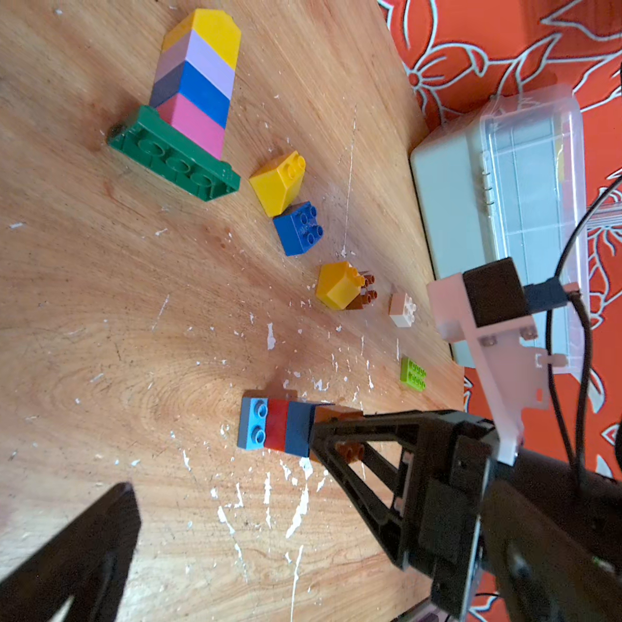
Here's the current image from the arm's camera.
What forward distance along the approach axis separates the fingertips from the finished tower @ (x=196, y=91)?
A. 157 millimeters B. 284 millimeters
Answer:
A.
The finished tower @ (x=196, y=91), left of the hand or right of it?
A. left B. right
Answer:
A.
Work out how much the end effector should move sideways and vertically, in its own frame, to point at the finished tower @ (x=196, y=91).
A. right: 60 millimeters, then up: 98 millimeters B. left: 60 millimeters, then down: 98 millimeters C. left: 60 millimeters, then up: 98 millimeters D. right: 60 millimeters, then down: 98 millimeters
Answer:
C.
